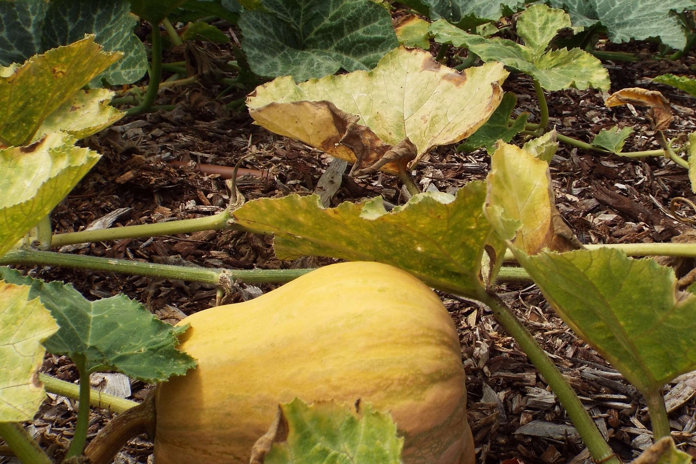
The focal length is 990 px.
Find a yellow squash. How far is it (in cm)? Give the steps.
Location: (317, 366)
Opposite edges: (157, 407), (458, 350)
Size in the image = sqrt((458 - 157)^2 + (407 - 350)^2) = 306 px
Actual size ≈ 19.3 cm
Distance from the camera = focal length * actual size / size in the image = 990 * 19.3 / 306 = 62.4 cm
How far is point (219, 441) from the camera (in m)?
0.613
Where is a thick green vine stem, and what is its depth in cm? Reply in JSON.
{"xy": [557, 388], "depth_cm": 62.2}
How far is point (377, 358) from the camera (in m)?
0.610
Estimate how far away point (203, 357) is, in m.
0.640
